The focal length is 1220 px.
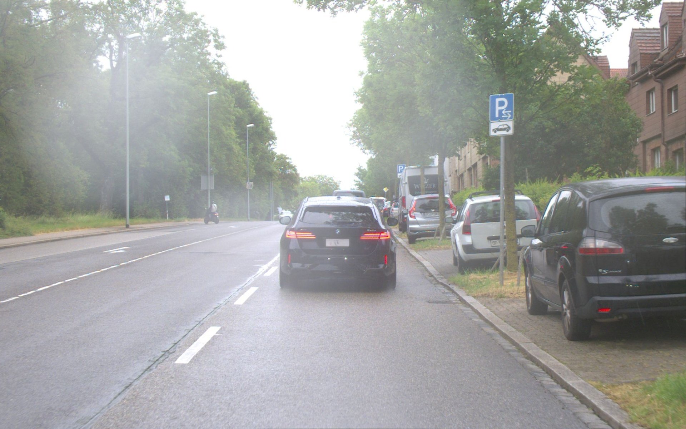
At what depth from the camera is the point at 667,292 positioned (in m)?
11.7

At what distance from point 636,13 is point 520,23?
2183 mm

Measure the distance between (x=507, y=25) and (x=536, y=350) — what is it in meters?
8.29

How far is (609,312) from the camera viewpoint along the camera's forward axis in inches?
462

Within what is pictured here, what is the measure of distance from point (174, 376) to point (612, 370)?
151 inches

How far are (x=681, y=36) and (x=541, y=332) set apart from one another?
43.4 m

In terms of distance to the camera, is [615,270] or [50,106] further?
[50,106]

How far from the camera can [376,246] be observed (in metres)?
18.7

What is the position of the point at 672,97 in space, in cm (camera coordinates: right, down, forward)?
(1416, -479, 5218)

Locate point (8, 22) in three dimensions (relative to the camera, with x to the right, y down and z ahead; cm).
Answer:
(-1753, -982, 6450)

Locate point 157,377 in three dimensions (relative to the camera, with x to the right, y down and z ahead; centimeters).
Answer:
(-156, 140, 1036)

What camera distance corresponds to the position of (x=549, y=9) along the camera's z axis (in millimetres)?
20102

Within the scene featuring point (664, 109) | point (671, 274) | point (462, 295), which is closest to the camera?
point (671, 274)

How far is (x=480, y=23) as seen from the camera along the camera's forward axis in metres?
19.7

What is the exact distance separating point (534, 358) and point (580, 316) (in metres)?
0.87

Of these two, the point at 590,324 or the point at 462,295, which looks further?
the point at 462,295

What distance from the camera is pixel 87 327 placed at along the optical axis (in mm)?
14041

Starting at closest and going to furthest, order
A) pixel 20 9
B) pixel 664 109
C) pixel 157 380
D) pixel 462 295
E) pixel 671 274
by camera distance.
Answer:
1. pixel 157 380
2. pixel 671 274
3. pixel 462 295
4. pixel 664 109
5. pixel 20 9

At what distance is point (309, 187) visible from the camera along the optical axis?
1878cm

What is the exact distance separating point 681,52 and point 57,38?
3111cm

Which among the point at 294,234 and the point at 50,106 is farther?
the point at 50,106

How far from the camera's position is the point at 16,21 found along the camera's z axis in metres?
60.4

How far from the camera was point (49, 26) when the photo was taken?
59.6 meters
